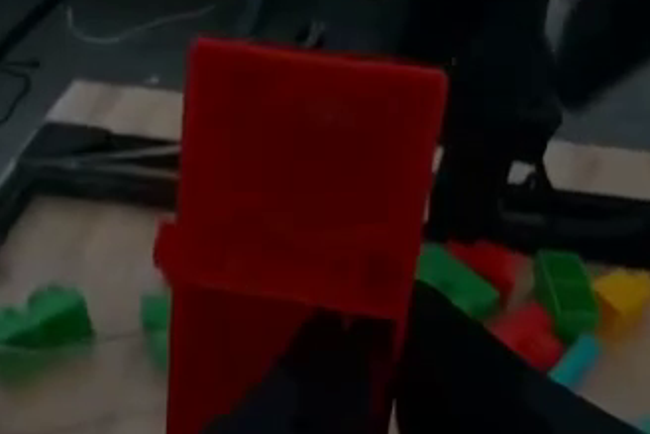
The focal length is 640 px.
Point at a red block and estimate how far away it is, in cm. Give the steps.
Pixel: (526, 327)
Edges: (510, 313), (558, 361)
Apparent span = √((558 − 510)² + (361 − 313)²) = 68 px
Actual span ≈ 4.4 cm
Depth = focal length × actual span / apparent span = 640 × 4.4 / 68 = 41.4 cm
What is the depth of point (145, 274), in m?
0.481
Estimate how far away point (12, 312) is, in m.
0.404
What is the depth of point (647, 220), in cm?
52.7
